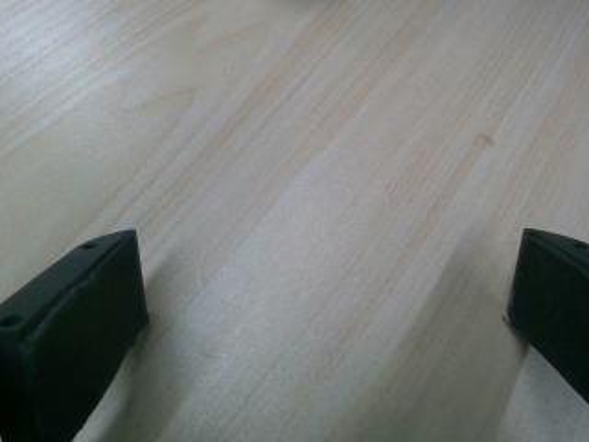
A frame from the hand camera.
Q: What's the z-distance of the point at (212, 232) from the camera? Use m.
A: 0.108m
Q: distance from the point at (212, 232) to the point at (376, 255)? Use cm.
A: 4.4cm
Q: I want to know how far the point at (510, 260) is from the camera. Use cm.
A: 10.6cm
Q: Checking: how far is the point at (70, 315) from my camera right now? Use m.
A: 0.061m
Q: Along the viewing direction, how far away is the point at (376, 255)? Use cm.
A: 10.6cm
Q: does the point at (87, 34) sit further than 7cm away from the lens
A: yes
